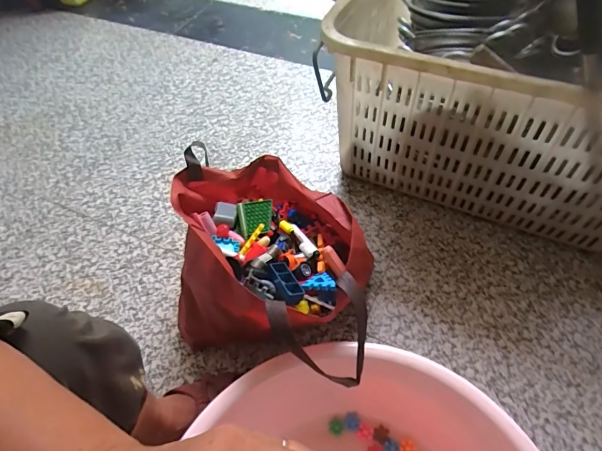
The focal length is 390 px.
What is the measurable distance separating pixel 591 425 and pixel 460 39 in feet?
2.33

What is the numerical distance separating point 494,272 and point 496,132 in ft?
1.00

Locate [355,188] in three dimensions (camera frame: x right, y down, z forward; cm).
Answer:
(13.7, -9.4, 98.1)

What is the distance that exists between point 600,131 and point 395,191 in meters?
0.43

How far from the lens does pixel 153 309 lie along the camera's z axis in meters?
0.80

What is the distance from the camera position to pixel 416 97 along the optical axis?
27.91 inches

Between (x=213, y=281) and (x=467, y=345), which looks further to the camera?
(x=467, y=345)

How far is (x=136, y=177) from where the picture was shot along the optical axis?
104.6 centimetres

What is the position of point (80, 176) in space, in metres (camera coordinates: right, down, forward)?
(-0.600, -0.135, 1.063)

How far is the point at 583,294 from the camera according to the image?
0.78 m

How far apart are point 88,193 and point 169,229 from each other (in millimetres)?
279

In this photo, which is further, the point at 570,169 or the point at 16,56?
the point at 16,56

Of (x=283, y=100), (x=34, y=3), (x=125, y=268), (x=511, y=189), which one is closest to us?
(x=511, y=189)

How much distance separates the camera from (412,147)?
2.594 feet

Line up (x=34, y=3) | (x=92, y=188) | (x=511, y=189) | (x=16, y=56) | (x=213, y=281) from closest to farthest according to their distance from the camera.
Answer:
1. (x=213, y=281)
2. (x=511, y=189)
3. (x=92, y=188)
4. (x=16, y=56)
5. (x=34, y=3)

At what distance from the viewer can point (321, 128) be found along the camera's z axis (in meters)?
1.14

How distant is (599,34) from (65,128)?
1348mm

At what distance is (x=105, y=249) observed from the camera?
2.967 feet

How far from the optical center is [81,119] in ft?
4.10

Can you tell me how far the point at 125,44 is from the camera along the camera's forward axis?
62.18 inches

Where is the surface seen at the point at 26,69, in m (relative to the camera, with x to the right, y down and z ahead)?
(-1.096, -0.623, 1.557)

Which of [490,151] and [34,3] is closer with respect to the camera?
[490,151]

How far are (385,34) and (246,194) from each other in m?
0.66
